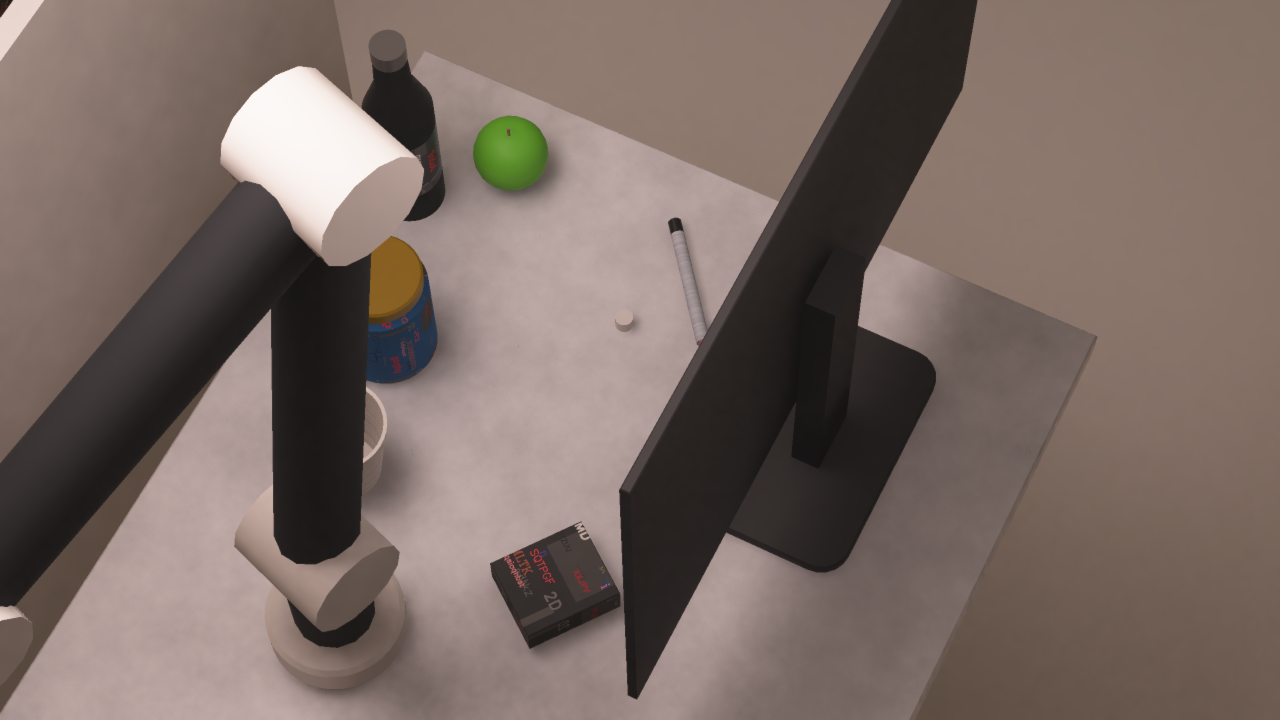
By my estimate, pixel (882, 409) is 2.33 m from the camera.
Measured in 3D, the distance from the marker at (688, 279) to the bottle at (406, 115) is 0.28 m.
From the lens, pixel (717, 161) is about 3.31 m away.
Comparing pixel (1176, 423) with the box at (555, 584), the nearer to the camera is the box at (555, 584).
From where the picture was taken, pixel (561, 598) is about 2.23 m away.
